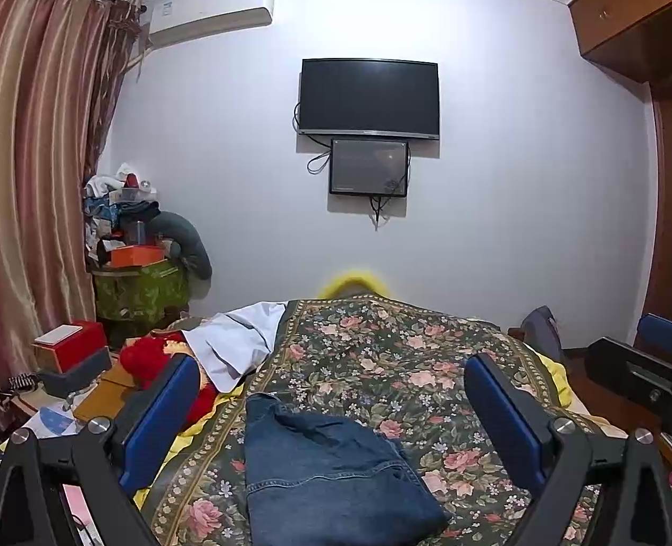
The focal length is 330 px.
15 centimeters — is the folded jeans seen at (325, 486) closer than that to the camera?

no

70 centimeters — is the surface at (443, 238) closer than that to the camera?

no

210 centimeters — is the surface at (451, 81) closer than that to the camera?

yes

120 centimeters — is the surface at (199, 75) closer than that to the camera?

no

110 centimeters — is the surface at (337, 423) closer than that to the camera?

yes

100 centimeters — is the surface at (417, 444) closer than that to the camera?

yes

